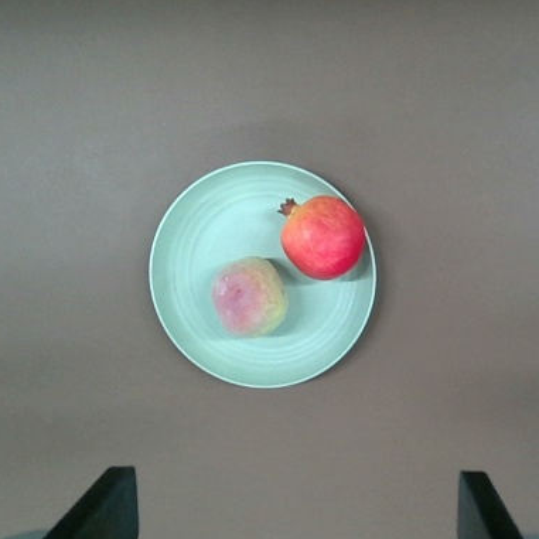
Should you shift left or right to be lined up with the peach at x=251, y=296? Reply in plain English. To grasp the peach at x=251, y=296, the jaws have to slide left.
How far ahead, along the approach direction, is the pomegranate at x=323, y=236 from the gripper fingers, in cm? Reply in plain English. The remaining forward travel before the fingers are even with the pomegranate at x=323, y=236 is 33.2 cm.
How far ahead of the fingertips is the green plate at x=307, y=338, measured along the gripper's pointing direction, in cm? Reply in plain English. Along where the gripper points, the separation between its tips and the green plate at x=307, y=338 is 40.3 cm.
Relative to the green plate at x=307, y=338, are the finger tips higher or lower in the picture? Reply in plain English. In the picture, the finger tips appear lower than the green plate at x=307, y=338.
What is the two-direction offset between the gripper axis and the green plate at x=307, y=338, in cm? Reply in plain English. To center the green plate at x=307, y=338 on the tool axis, the gripper moves 1.8 cm left and 4.4 cm down.
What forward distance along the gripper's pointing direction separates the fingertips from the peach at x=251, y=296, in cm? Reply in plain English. Projected onto the approach axis, the distance from the fingertips to the peach at x=251, y=296 comes to 34.5 cm.
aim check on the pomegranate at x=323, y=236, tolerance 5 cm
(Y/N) N.
